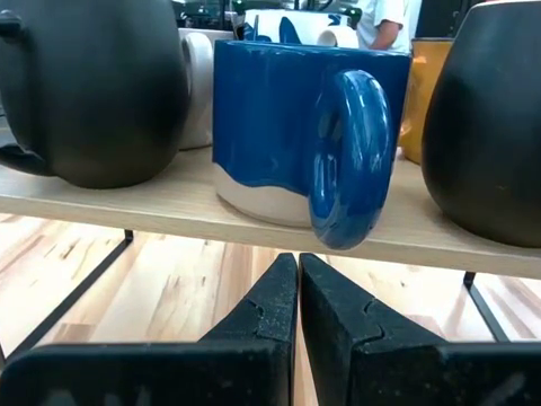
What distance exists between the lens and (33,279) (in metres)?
0.38

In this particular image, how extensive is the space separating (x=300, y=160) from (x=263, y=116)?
0.085 feet

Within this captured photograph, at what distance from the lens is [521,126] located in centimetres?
15.4

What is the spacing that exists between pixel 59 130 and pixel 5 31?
0.158 feet

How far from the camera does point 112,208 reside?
204mm

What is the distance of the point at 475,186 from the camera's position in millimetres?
175

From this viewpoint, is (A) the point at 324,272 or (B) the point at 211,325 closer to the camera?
(A) the point at 324,272

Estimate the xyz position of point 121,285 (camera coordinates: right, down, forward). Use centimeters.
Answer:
(-15.7, 8.7, 37.8)

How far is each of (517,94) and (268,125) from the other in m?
0.10

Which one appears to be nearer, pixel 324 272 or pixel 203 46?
pixel 324 272

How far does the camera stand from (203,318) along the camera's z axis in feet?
1.13

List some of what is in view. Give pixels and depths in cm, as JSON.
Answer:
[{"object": "shelf", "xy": [69, 203], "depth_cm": 20.9}]

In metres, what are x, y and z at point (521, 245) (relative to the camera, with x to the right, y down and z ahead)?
(0.125, 0.021, 0.182)

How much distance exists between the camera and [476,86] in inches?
6.52

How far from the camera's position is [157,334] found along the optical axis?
0.32m

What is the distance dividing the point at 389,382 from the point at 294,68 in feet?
0.43

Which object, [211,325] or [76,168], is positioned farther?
[211,325]

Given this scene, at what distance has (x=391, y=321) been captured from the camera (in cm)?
6.5
